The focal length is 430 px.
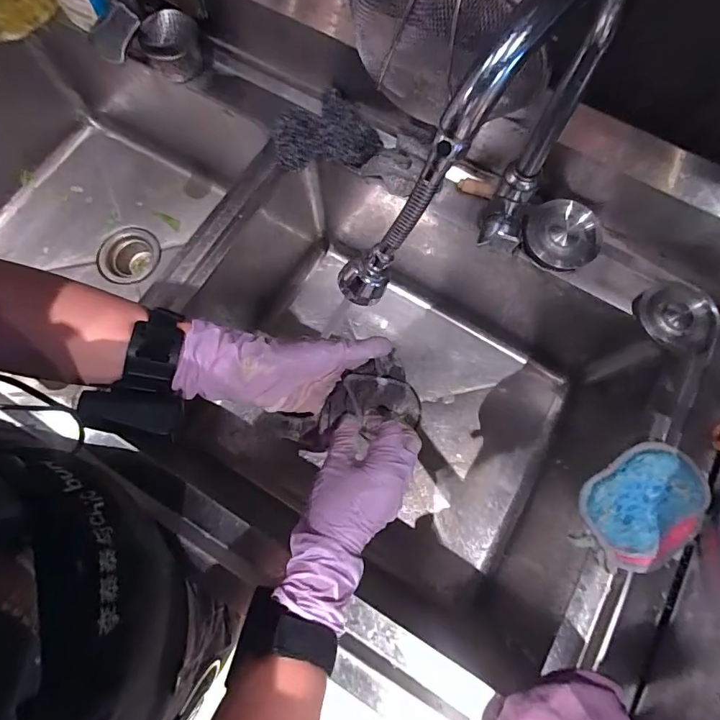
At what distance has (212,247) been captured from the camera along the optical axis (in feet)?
1.682

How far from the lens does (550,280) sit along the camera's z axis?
1.723 ft

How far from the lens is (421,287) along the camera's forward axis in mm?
739

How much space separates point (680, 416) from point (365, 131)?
0.483 meters

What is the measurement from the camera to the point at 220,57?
0.585m

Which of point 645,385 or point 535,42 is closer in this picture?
point 535,42

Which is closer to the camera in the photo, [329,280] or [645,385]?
[645,385]

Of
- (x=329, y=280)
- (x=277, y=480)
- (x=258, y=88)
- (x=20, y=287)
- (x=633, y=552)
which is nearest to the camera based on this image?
(x=20, y=287)

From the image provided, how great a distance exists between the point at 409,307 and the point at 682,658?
0.549 metres

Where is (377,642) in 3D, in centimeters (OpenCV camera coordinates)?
(1.7, 26.1, 41.6)

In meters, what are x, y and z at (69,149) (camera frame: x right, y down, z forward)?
(-0.565, -0.410, 0.836)

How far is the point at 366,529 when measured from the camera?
35.8 centimetres

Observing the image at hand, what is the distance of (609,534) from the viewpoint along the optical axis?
42.9 cm

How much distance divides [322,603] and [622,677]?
0.299 metres

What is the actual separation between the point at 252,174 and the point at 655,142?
0.450 meters

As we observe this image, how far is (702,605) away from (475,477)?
0.328 metres

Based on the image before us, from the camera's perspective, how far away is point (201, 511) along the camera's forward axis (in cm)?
44.5

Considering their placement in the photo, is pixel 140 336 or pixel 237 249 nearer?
pixel 140 336

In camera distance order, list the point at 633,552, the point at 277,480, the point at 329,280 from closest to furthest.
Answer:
1. the point at 633,552
2. the point at 277,480
3. the point at 329,280

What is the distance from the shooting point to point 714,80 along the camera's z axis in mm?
360

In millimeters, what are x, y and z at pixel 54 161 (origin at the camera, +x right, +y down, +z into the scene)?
(-585, -381, 824)

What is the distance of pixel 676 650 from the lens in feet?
1.285

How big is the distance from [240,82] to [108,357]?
455 mm
